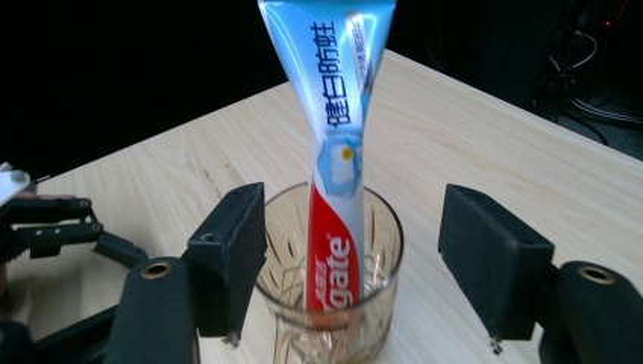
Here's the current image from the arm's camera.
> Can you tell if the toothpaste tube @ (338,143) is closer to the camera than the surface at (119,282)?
Yep.
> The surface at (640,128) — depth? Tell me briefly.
The estimated depth of the surface at (640,128) from the camera is 48.6 inches.
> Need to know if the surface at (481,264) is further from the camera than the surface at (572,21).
Nope.
